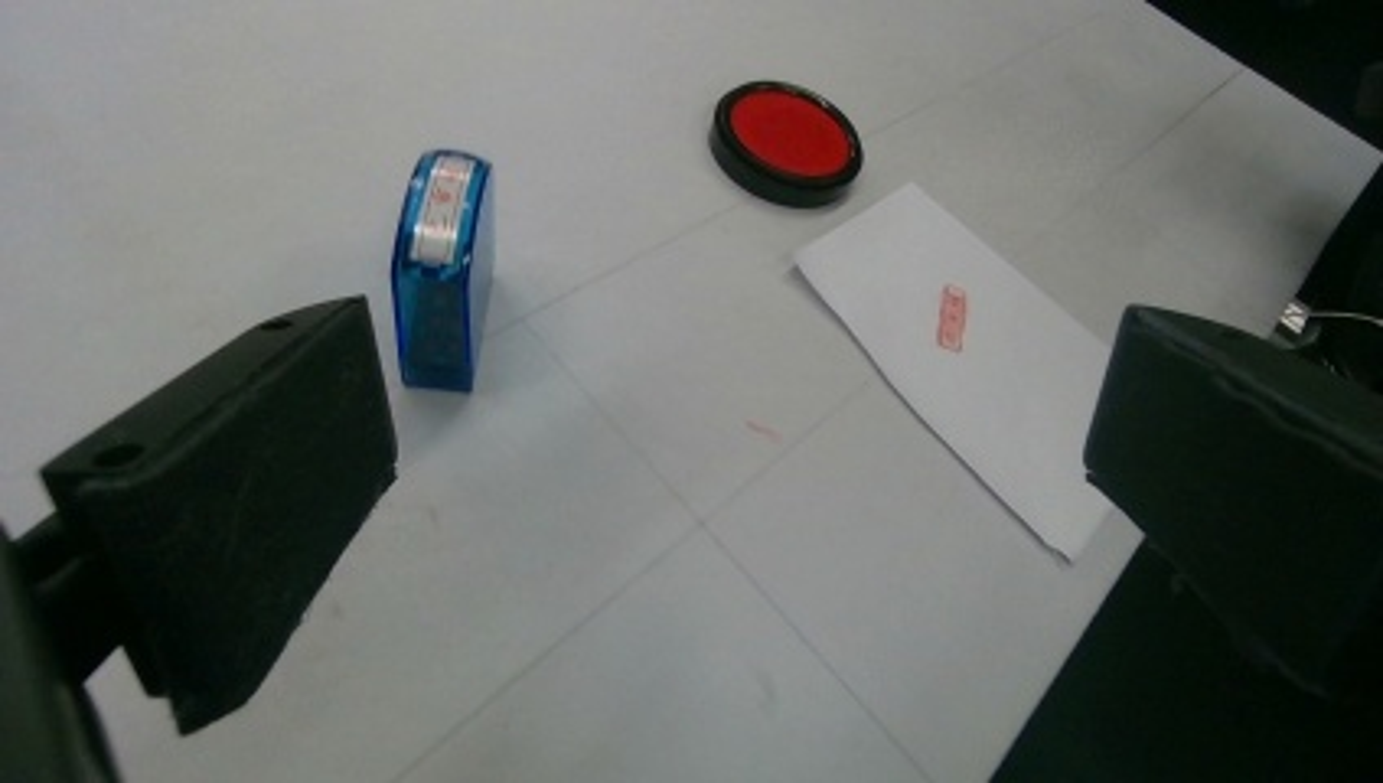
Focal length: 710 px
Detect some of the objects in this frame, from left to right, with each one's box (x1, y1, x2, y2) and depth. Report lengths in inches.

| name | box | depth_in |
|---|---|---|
| red ink pad | [711, 82, 864, 206] | 12.0 |
| white paper | [796, 186, 1112, 558] | 11.0 |

